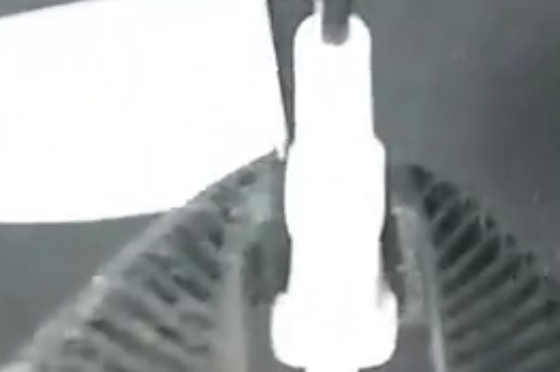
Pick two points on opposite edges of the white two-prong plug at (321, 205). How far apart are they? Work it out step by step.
Physical size ≈ 1.3 cm
Endpoints: (283, 205), (385, 205)
Size in the image = 385 - 283 = 102 px
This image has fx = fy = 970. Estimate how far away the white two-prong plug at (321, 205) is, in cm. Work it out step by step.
Distance from the camera = focal length × physical size / size in the image = 970 × 1.3 / 102 = 12.4 cm
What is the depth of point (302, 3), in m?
0.166
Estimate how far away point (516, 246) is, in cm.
11.0
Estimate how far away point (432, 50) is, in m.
0.167
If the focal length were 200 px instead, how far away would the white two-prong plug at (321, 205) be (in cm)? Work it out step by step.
Distance from the camera = focal length × physical size / size in the image = 200 × 1.3 / 102 = 2.5 cm
